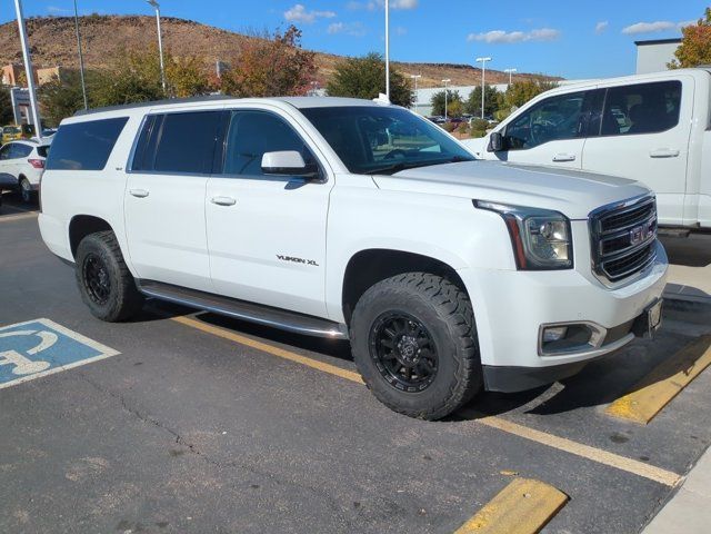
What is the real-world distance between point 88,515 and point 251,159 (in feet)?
8.38

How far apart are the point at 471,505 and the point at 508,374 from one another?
2.41 feet

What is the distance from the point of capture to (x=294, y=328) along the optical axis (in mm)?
4395

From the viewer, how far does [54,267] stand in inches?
357

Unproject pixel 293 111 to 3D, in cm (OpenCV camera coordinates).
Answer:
(-42, -105, 448)

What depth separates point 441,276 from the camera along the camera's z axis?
12.5 ft

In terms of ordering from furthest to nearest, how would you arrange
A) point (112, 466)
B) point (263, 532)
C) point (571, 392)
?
point (571, 392)
point (112, 466)
point (263, 532)

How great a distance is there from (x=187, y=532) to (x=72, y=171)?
425 centimetres

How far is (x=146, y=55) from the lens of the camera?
35688mm

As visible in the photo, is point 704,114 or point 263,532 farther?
point 704,114

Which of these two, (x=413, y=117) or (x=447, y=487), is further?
(x=413, y=117)

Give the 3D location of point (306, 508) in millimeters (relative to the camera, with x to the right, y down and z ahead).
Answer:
(-232, 1134, 3088)

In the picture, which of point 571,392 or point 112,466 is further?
point 571,392

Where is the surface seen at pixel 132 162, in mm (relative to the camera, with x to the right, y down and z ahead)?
(-1879, -876, 5547)

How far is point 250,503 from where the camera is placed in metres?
3.15

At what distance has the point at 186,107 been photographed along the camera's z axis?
5.24 meters

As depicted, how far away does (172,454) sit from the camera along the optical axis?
363cm

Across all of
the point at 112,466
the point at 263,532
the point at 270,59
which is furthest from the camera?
the point at 270,59

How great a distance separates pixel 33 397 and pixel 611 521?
3680 millimetres

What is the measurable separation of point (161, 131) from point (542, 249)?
340 centimetres

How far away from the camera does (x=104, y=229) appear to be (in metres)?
6.18

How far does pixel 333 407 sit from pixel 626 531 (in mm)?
1889

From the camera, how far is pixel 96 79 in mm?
33656
